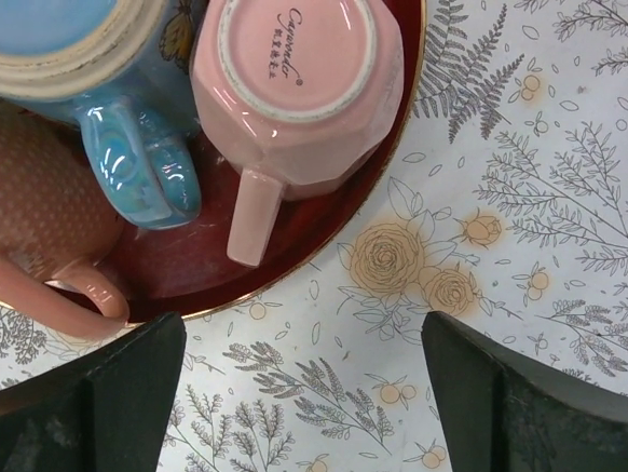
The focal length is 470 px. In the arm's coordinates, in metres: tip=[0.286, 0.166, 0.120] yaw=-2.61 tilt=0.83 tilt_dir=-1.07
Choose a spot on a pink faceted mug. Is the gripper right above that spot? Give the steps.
Pink faceted mug: pixel (296, 75)
Going straight down, the gripper lands at: (300, 288)
Gap right in the picture ≈ -0.001 m
Gap up in the picture ≈ 0.076 m
Picture right, in the arm's axes = (cos(yaw), sin(yaw)) = (cos(-2.61), sin(-2.61)) = (-0.862, -0.507)
Picture up, in the arm's axes = (-sin(yaw), cos(yaw)) = (0.507, -0.862)
Move = gap right × picture right + gap up × picture up = -0.001 × (-0.862, -0.507) + 0.076 × (0.507, -0.862) = (0.039, -0.065) m
Goal = tip + move = (0.286, 0.166) + (0.039, -0.065) = (0.325, 0.101) m
Distance to move = √(0.039² + (-0.065)²) = 0.076 m
Lined up (within 0.02 m)? 0.076 ≥ 0.02, so no
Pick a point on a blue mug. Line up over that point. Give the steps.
Blue mug: pixel (86, 59)
Going straight down, the gripper lands at: (300, 288)
Gap right in the picture ≈ -0.061 m
Gap up in the picture ≈ 0.079 m
Picture right, in the arm's axes = (cos(yaw), sin(yaw)) = (cos(-2.61), sin(-2.61)) = (-0.862, -0.507)
Picture up, in the arm's axes = (-sin(yaw), cos(yaw)) = (0.507, -0.862)
Move = gap right × picture right + gap up × picture up = -0.061 × (-0.862, -0.507) + 0.079 × (0.507, -0.862) = (0.093, -0.037) m
Goal = tip + move = (0.286, 0.166) + (0.093, -0.037) = (0.379, 0.129) m
Distance to move = √(0.093² + (-0.037)²) = 0.100 m
Already lined up (within 0.02 m)? 0.100 ≥ 0.02, so no
